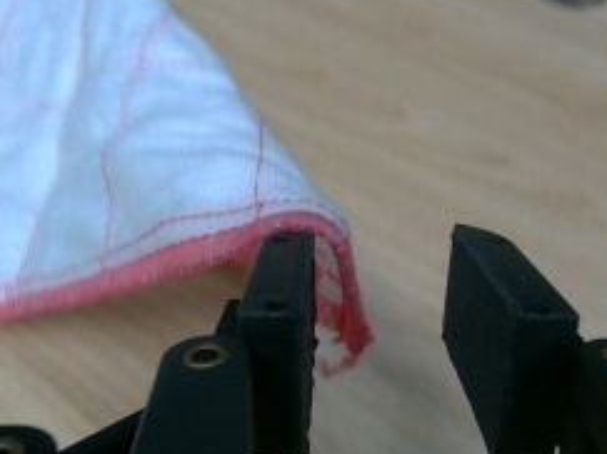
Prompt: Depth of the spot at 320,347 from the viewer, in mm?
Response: 168

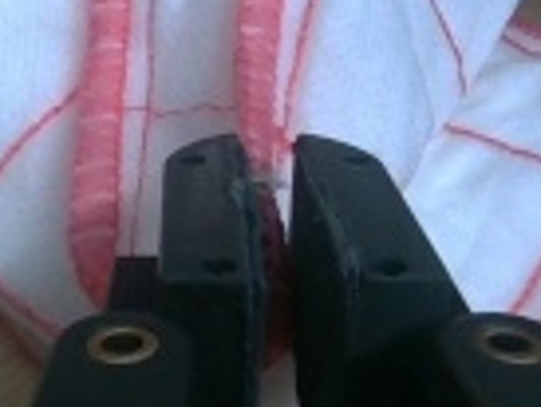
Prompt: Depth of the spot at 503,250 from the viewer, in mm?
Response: 156

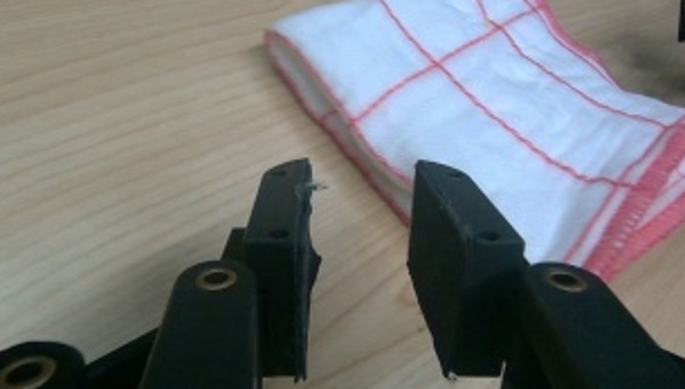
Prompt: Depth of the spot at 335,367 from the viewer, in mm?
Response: 131

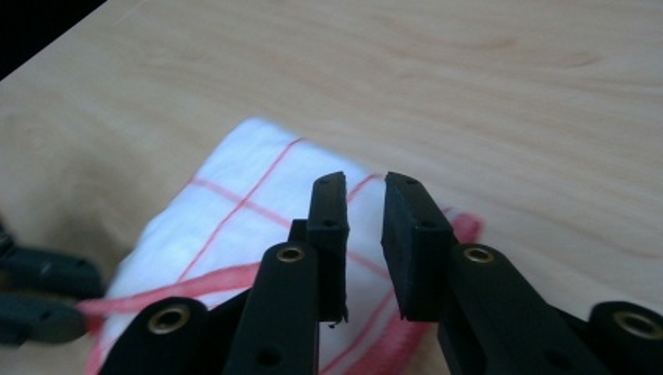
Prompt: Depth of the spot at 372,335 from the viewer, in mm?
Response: 122

